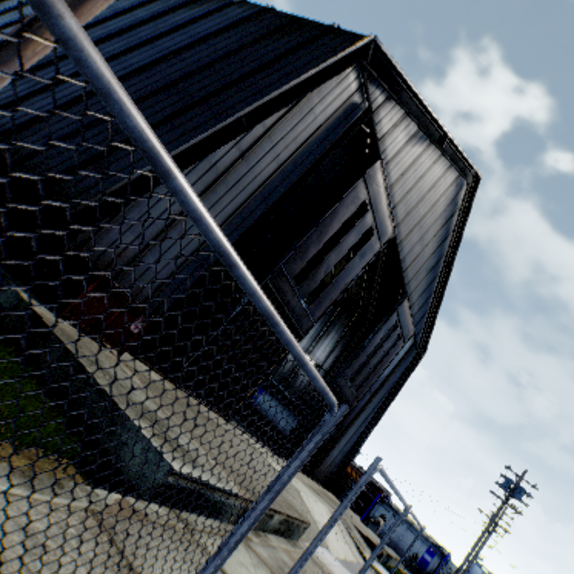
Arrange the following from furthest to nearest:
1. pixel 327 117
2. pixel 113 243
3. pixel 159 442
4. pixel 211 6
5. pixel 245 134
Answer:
1. pixel 211 6
2. pixel 327 117
3. pixel 245 134
4. pixel 113 243
5. pixel 159 442

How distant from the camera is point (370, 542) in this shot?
76.5 feet

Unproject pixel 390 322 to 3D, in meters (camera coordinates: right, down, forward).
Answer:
(5.60, 1.87, 25.87)

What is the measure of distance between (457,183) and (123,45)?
626 inches

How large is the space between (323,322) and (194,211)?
116ft

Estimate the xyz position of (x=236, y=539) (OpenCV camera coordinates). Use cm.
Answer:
(-33, 170, 334)

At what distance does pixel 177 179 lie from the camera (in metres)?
1.57

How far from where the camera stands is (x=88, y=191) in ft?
35.4

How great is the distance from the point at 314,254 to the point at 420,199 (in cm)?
712

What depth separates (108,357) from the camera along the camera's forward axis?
10147mm

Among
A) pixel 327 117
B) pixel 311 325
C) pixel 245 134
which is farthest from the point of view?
pixel 311 325

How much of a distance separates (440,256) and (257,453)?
1560 centimetres

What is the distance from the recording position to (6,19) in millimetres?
18582

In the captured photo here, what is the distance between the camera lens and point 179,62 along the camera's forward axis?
47.4ft

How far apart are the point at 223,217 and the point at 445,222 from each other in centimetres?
1511

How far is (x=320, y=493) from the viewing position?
24.8 metres

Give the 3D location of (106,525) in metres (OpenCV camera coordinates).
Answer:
(-1.72, 2.31, 4.88)

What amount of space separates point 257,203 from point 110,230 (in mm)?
4503

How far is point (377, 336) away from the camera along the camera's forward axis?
25582 mm

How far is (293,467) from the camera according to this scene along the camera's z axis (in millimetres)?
3458

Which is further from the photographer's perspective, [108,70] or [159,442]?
[159,442]

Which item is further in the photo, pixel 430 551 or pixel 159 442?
pixel 430 551
